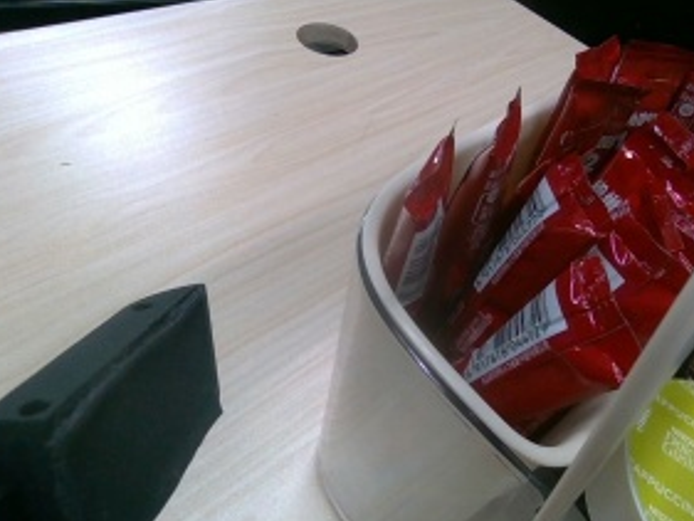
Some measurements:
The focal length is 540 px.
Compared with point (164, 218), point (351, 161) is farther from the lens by 5.3 centimeters.
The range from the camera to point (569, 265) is 11.9 centimeters.
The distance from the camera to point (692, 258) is 13.3 centimeters.
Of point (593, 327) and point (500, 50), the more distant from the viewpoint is point (500, 50).
